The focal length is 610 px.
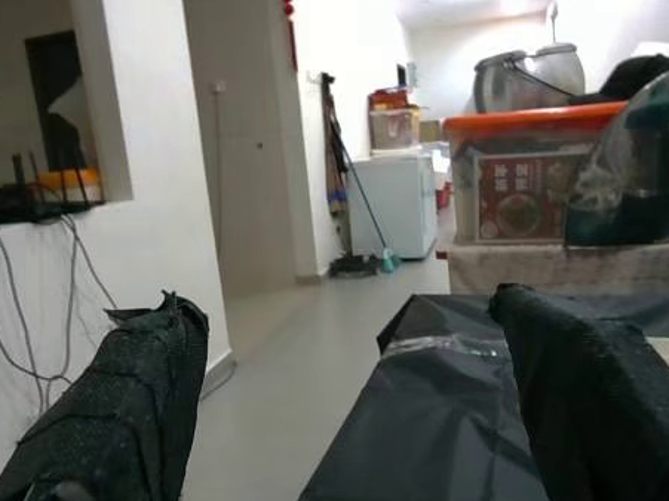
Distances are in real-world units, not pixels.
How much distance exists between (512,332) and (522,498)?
0.37 metres

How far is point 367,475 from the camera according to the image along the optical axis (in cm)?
46.7

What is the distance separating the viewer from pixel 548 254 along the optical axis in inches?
47.85

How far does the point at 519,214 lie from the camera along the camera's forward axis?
1249 mm

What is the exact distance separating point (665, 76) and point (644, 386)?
127.0 centimetres

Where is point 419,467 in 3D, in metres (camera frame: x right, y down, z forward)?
(0.067, 0.170, 0.471)

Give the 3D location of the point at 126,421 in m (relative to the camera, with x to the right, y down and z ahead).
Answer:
(-0.023, 0.019, 0.067)

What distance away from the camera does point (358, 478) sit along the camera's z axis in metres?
0.46

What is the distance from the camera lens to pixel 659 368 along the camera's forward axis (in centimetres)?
7.3

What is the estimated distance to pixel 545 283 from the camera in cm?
122.5

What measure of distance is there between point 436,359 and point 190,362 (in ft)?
1.98

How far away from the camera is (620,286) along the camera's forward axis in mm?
1185

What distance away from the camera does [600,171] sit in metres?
1.17

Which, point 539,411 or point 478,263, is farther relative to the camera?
point 478,263

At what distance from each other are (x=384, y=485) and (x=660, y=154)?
3.273ft

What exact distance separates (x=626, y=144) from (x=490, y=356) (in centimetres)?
70.1

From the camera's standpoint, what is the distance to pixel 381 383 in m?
0.63

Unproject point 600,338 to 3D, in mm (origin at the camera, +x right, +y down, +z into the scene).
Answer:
(34, 11, 78)

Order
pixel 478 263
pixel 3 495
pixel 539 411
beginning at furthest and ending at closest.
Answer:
pixel 478 263, pixel 539 411, pixel 3 495

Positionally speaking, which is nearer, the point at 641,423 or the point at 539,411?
the point at 641,423

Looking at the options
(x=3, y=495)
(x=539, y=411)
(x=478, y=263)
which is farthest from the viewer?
(x=478, y=263)
